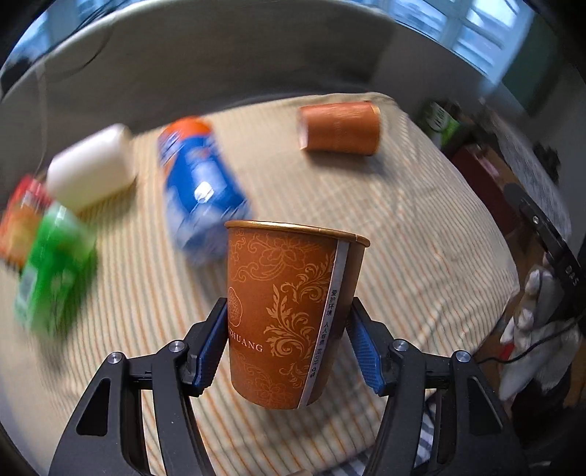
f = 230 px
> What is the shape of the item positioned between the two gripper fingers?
It is a round vessel that tapers, being wider at the rim than at the base.
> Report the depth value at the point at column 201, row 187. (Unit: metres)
0.137 m
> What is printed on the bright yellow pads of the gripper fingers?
The pads on the gripper fingers are blue rather than yellow, and no printing is visible on them.
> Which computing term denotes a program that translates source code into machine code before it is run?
A compiler
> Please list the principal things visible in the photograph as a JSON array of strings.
["brown patterned cup", "black gripper fingers with blue pads", "blue object with a red end", "brown cylindrical object", "white cylindrical object", "green object", "orange-red object", "striped cloth"]
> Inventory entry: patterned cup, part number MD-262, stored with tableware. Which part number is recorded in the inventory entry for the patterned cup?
The recorded part number is MD-262.
